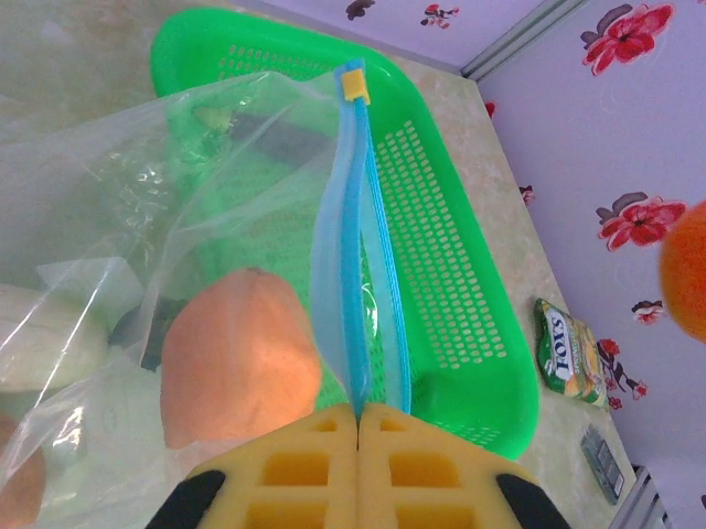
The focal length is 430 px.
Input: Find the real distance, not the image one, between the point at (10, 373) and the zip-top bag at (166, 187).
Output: I'd say 0.137 m.
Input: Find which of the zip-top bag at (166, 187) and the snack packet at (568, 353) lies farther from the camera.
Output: Probably the snack packet.
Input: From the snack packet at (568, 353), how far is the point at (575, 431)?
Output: 0.107 m or so.
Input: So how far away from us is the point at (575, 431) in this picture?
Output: That's 0.593 m.
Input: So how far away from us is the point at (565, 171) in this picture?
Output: About 0.723 m.
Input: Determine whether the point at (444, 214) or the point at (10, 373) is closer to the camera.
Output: Looks like the point at (10, 373).
